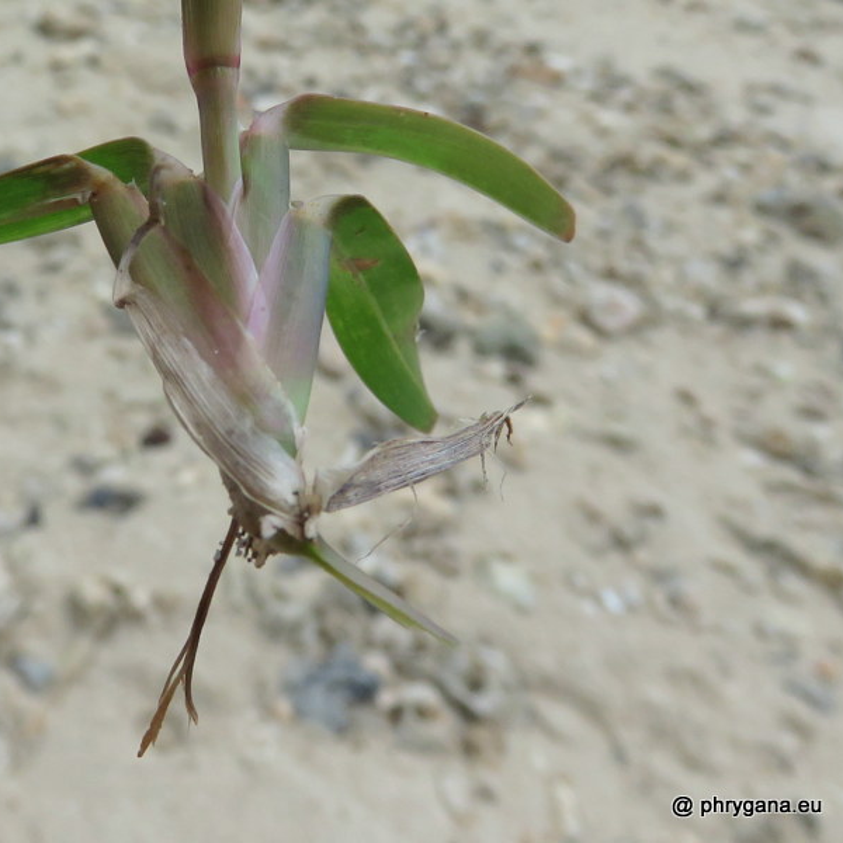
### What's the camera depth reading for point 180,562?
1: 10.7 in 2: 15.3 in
1

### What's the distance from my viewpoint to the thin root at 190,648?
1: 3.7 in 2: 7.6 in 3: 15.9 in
1

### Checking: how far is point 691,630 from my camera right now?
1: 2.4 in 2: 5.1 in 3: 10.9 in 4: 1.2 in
3

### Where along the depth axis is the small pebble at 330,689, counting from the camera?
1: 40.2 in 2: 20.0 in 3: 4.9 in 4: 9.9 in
4

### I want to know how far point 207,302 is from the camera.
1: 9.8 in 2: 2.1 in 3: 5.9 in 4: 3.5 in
4

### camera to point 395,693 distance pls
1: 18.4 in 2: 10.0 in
2

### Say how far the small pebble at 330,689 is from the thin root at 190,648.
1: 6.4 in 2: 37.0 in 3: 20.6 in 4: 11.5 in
1

